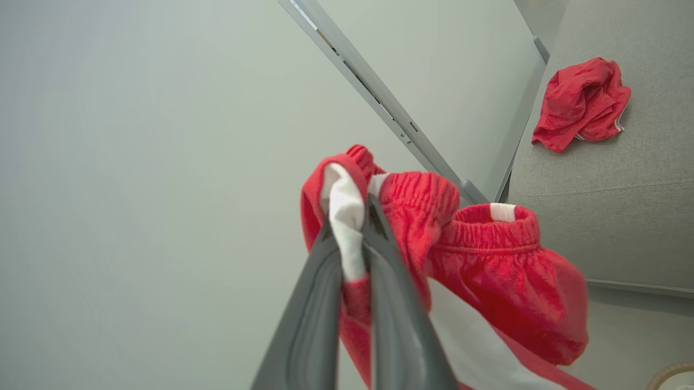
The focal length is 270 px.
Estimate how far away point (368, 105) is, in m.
0.65
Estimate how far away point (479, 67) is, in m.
0.89
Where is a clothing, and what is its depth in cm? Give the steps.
Pixel: (586, 93)
Endpoints: (576, 138), (597, 57)
Size in pixels = sqrt((597 - 576)^2 + (138 - 57)^2) = 84 px
Real size: about 13.0 cm
Depth = focal length * real size / size in pixels = 270 * 13.0 / 84 = 41.8 cm
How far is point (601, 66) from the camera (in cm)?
39.6
